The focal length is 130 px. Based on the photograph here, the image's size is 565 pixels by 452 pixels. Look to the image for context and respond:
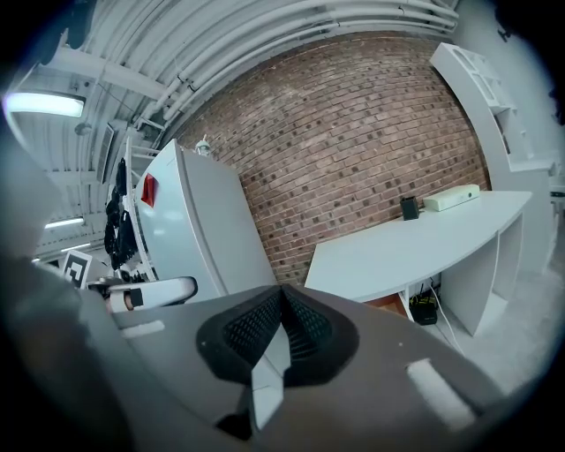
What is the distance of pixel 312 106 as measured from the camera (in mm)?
805

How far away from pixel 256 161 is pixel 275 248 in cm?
71.7

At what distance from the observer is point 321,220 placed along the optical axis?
36.00 inches

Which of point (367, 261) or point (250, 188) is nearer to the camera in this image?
point (367, 261)

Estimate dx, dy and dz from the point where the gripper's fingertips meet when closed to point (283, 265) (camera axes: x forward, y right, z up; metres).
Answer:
(0.942, 0.025, -0.311)

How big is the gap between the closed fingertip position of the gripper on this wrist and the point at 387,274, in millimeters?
421

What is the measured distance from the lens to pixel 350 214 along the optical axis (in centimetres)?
84.7

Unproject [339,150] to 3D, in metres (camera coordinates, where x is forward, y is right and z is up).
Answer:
(0.809, 0.395, 0.478)

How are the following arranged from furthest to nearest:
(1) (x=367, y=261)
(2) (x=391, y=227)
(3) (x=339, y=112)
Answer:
(3) (x=339, y=112), (2) (x=391, y=227), (1) (x=367, y=261)

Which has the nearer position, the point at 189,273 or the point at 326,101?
the point at 189,273

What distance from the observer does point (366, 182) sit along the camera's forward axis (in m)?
0.783

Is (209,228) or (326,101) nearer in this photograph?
(209,228)

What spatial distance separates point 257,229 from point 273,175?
1.493 feet

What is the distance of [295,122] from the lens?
864 millimetres

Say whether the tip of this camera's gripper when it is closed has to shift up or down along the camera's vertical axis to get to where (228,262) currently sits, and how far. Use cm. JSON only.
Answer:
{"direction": "down", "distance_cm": 15.1}

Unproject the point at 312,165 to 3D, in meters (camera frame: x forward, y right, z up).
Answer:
(0.883, 0.213, 0.385)

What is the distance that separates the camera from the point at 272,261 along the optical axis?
1078mm

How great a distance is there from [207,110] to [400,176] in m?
1.875

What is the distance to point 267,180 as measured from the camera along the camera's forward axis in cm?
99.9

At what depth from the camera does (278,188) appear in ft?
3.218

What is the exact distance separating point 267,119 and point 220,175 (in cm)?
61.6

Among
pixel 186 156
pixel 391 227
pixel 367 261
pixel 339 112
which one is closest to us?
pixel 367 261

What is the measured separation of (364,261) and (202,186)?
2.617 feet

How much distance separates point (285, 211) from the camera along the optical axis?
98.8cm

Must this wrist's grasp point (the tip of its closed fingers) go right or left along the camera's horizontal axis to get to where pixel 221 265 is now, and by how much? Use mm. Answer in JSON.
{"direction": "left", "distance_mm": 264}

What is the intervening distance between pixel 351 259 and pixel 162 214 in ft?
2.943

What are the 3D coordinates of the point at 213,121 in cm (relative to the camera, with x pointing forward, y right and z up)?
(107.4, -68.9, 100.0)
